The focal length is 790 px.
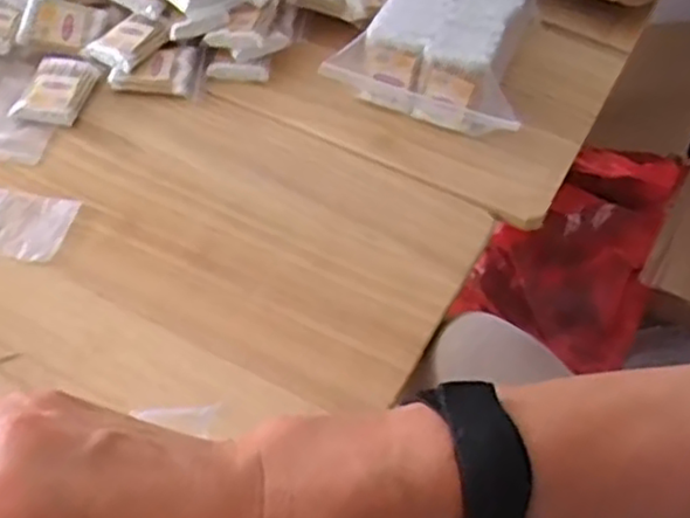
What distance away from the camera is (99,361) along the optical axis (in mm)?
565

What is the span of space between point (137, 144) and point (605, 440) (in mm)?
544

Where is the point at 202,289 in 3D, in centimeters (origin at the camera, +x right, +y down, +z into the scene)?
(-11.0, 2.4, 60.8)

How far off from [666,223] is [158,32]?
0.683 metres

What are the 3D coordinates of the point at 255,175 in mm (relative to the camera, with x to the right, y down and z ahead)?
(-78, -72, 683)

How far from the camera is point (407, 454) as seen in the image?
260 mm

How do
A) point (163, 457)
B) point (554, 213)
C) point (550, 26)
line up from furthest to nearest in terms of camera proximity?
point (554, 213) > point (550, 26) > point (163, 457)

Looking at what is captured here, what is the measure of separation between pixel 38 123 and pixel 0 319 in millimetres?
208

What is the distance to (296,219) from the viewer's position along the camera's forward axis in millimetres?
654

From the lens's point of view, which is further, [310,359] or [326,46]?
[326,46]

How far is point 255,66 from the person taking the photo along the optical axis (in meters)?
0.760

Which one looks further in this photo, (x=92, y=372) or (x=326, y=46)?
(x=326, y=46)

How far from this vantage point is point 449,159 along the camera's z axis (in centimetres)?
69.6

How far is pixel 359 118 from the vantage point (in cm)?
72.0

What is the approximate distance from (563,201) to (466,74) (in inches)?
18.48

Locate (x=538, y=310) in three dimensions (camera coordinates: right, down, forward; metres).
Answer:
(0.279, 0.074, 1.135)

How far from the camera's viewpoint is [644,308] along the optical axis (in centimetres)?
117.5

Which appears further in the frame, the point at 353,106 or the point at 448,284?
the point at 353,106

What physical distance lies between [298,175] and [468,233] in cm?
15.5

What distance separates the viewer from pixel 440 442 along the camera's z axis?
26.5 centimetres

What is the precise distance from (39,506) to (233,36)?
1.897 feet

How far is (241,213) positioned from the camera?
65.6 centimetres

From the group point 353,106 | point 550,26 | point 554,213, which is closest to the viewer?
point 353,106
